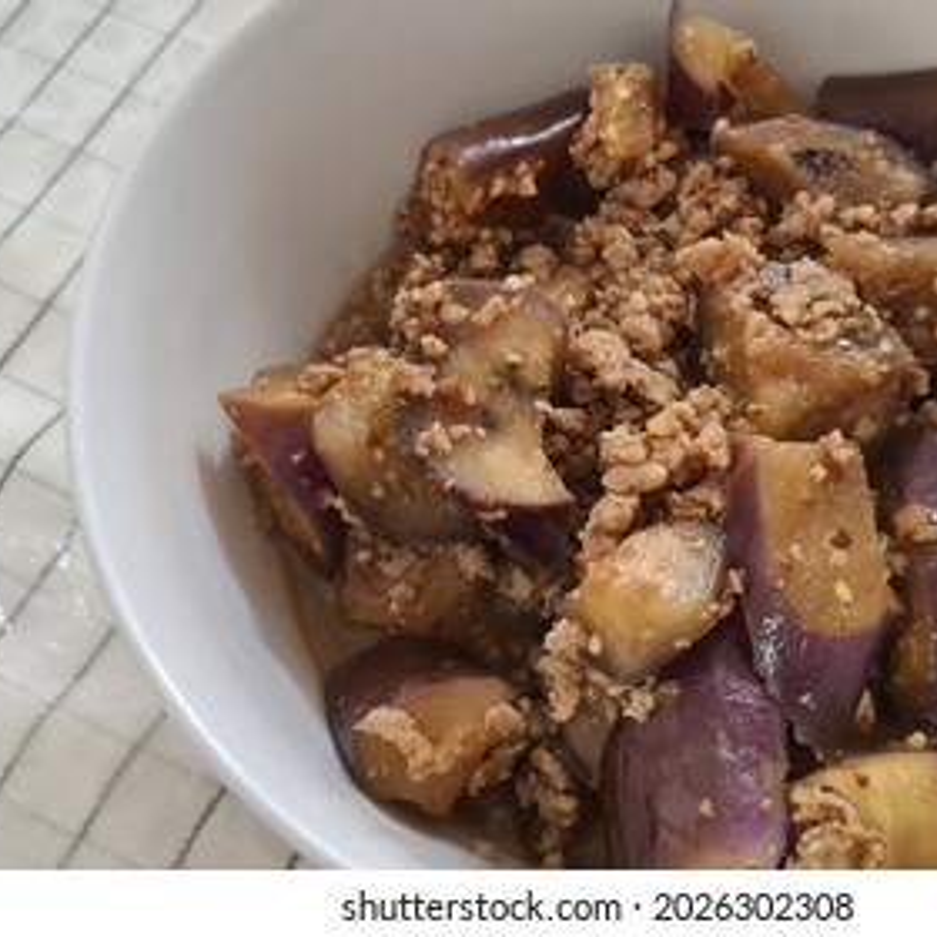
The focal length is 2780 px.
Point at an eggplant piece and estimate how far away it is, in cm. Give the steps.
Location: (808, 577)
Edges: (791, 443), (831, 747)
Apparent size = √((831 − 791)² + (747 − 443)²) = 307 px
True size ≈ 3.9 cm
Distance from the camera = focal length × true size / apparent size = 2780 × 3.9 / 307 = 35.3 cm
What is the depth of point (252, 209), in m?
0.40
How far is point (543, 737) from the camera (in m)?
0.36
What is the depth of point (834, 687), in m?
0.35
